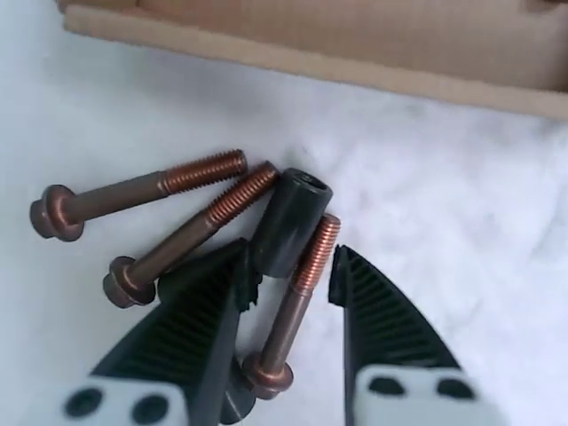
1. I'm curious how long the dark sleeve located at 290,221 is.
about 3.7 cm
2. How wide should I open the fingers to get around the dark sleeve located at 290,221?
about 1.8 cm
